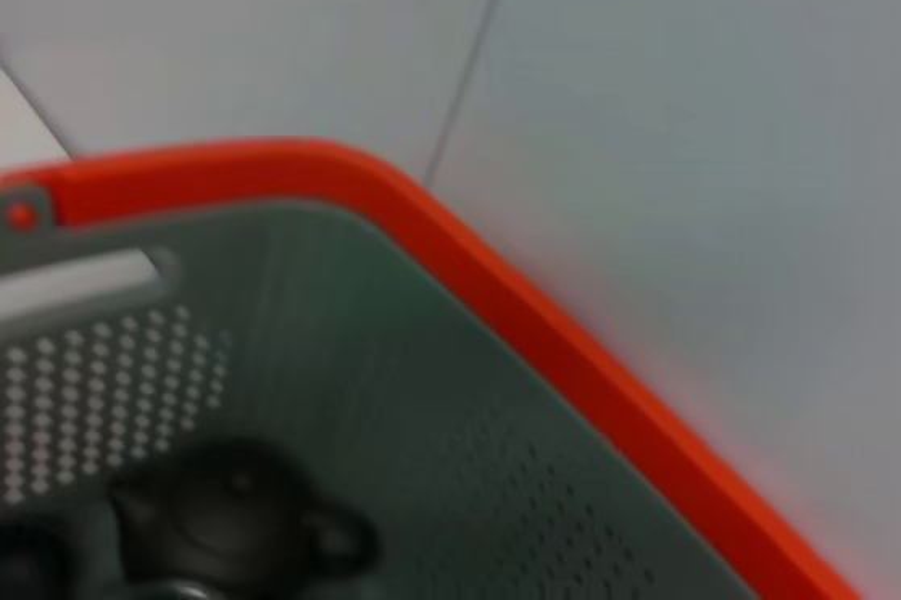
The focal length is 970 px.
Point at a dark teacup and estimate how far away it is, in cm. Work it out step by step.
Pixel: (228, 521)
Endpoints: (122, 547), (333, 501)
Size in the image = sqrt((333 - 122)^2 + (547 - 501)^2) = 216 px
Physical size ≈ 9.1 cm
Depth = focal length * physical size / size in the image = 970 * 9.1 / 216 = 40.9 cm
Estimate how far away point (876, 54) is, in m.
0.26
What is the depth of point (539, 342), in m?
0.35
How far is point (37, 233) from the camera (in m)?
0.32
